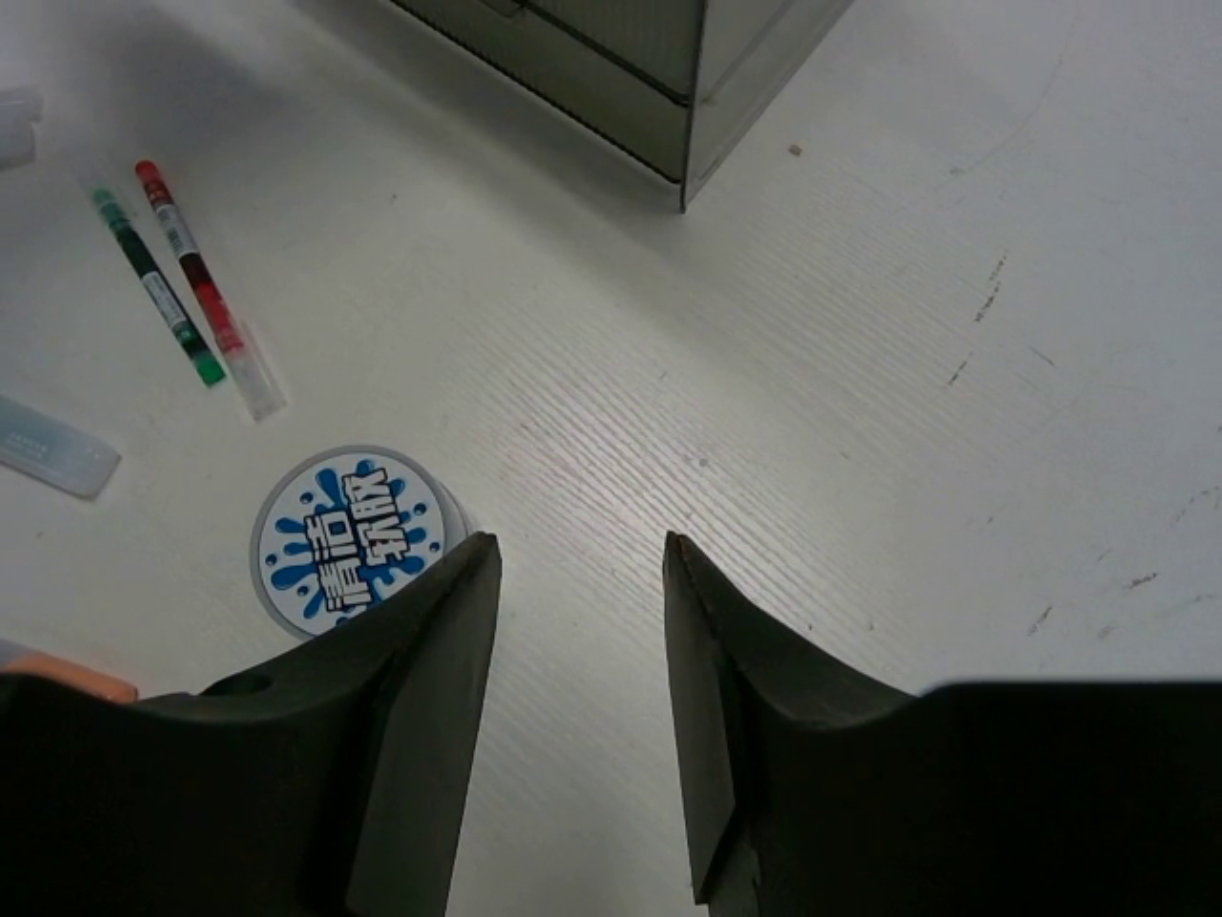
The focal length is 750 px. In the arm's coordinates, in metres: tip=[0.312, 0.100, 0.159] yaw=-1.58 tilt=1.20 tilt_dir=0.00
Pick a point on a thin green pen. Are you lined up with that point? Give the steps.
Thin green pen: at (111, 211)
Spot straight below the gripper: (600, 630)
Error right in the picture ≈ -0.224 m
Error up in the picture ≈ 0.183 m
Picture right, in the arm's axes = (cos(yaw), sin(yaw)) = (cos(-1.58), sin(-1.58)) = (-0.009, -1.000)
Picture up, in the arm's axes = (-sin(yaw), cos(yaw)) = (1.000, -0.009)
Move = error right × picture right + error up × picture up = -0.224 × (-0.009, -1.000) + 0.183 × (1.000, -0.009) = (0.185, 0.222) m
New position = tip + move = (0.312, 0.100) + (0.185, 0.222) = (0.497, 0.322) m
Distance to move = √(0.185² + 0.222²) = 0.289 m
Lined up (within 0.02 m)? 0.289 ≥ 0.02, so no
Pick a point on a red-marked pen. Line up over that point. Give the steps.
Red-marked pen: at (235, 344)
Spot straight below the gripper: (600, 630)
Error right in the picture ≈ -0.156 m
Error up in the picture ≈ 0.117 m
Picture right, in the arm's axes = (cos(yaw), sin(yaw)) = (cos(-1.58), sin(-1.58)) = (-0.009, -1.000)
Picture up, in the arm's axes = (-sin(yaw), cos(yaw)) = (1.000, -0.009)
Move = error right × picture right + error up × picture up = -0.156 × (-0.009, -1.000) + 0.117 × (1.000, -0.009) = (0.118, 0.155) m
New position = tip + move = (0.312, 0.100) + (0.118, 0.155) = (0.430, 0.255) m
Distance to move = √(0.118² + 0.155²) = 0.195 m
Lined up before the move (within 0.02 m)? 0.195 ≥ 0.02, so no
